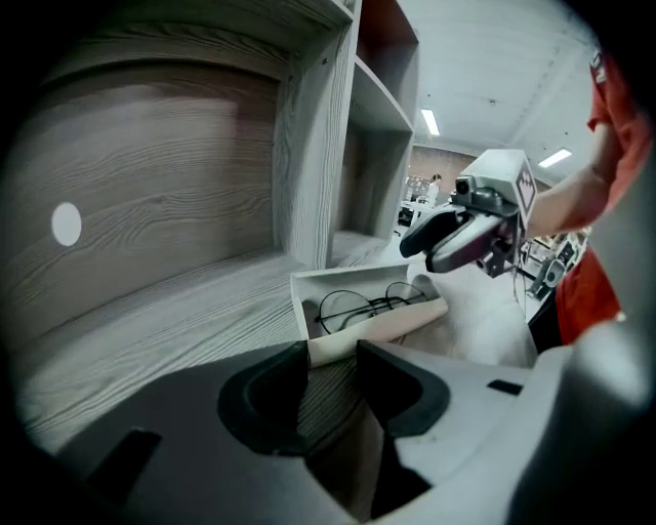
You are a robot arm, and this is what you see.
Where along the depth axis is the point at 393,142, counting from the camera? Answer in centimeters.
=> Maybe 29.7 cm.
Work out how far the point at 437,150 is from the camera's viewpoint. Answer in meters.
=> I'd estimate 2.848 m.
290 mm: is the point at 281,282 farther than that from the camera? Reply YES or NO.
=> NO
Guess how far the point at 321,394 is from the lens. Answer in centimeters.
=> Roughly 8.4 cm.
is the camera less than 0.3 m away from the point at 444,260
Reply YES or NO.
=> YES
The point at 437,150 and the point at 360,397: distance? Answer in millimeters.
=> Just about 4775 mm.
